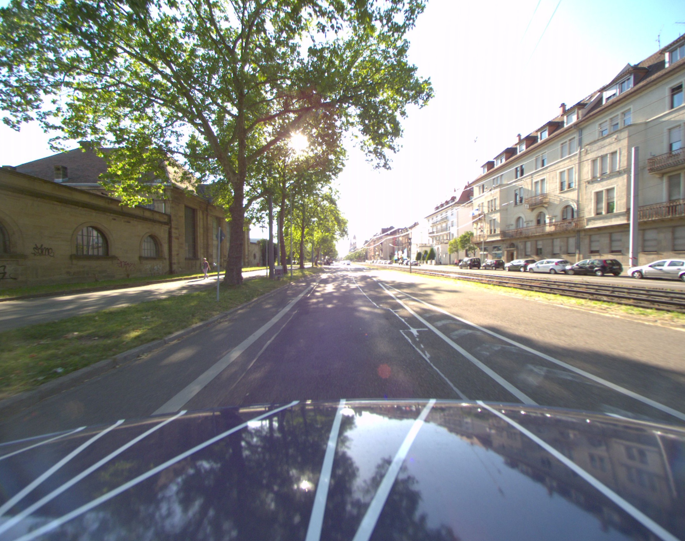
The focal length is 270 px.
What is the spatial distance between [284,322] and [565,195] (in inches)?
1409

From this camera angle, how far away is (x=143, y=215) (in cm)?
2040

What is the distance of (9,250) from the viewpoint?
1233 centimetres

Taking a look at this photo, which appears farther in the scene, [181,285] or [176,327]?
[181,285]

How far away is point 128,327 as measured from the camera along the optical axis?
6.80m

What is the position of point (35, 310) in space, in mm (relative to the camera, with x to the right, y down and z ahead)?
(-9618, 1264, 8367)

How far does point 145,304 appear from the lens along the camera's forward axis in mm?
9922

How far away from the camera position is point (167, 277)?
19720 millimetres

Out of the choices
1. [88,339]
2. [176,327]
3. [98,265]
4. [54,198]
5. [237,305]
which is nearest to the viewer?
[88,339]

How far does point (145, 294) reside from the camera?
12.5m

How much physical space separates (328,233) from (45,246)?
35556 mm

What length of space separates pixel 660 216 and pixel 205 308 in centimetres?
3206

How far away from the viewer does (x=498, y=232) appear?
134 ft

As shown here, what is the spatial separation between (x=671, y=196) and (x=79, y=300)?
124 ft

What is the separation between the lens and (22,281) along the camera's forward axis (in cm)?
1250

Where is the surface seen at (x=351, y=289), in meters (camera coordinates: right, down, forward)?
(0.51, 1.10, 15.49)

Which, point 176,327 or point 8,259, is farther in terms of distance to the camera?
point 8,259

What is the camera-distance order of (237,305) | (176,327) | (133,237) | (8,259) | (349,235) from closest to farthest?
(176,327), (237,305), (8,259), (133,237), (349,235)

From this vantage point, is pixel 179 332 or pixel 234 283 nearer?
pixel 179 332

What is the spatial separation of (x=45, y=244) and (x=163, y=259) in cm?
906

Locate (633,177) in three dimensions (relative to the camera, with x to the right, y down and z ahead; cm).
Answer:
(2186, -700, 1976)

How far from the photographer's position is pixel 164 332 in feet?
21.8

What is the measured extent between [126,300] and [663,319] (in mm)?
16989
